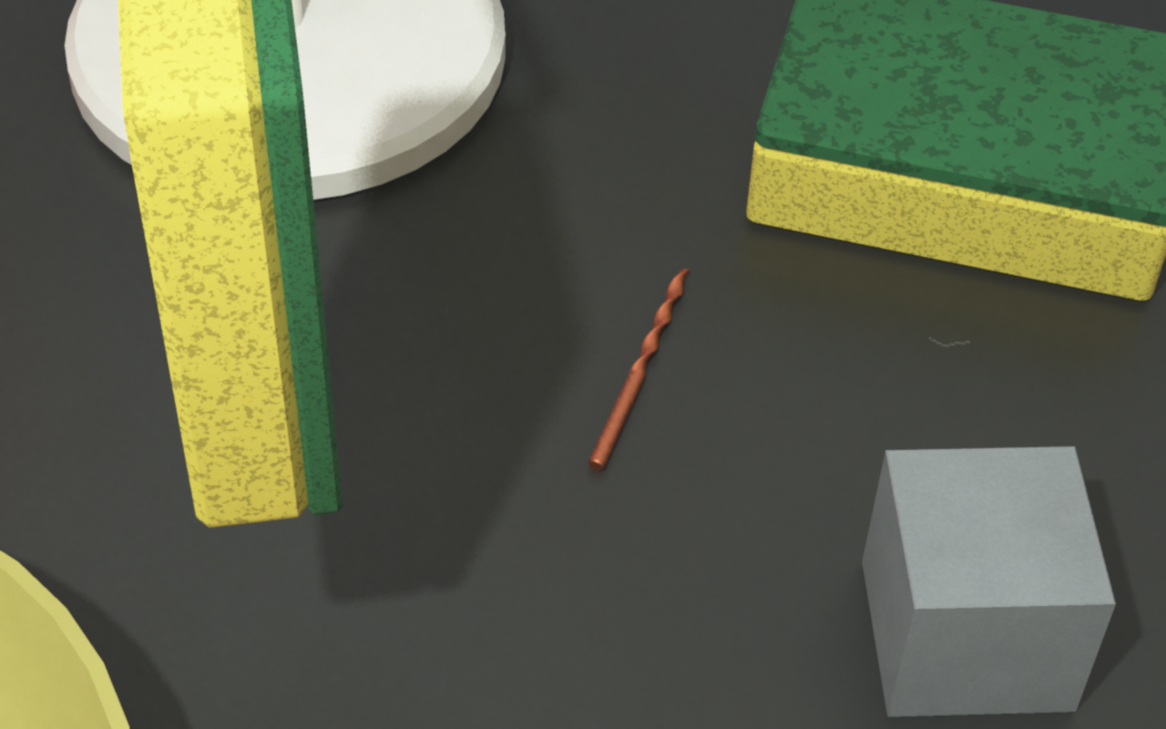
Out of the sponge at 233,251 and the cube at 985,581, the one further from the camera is the cube.
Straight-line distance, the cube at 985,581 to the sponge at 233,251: 18.0 cm.
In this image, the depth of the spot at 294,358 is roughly 34.5 cm.
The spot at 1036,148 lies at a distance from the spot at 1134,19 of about 10.8 cm.
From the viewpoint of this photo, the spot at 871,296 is 53.5 cm away.
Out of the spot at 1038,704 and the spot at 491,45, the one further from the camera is the spot at 491,45.
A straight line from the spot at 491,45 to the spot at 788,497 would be 16.0 cm long.
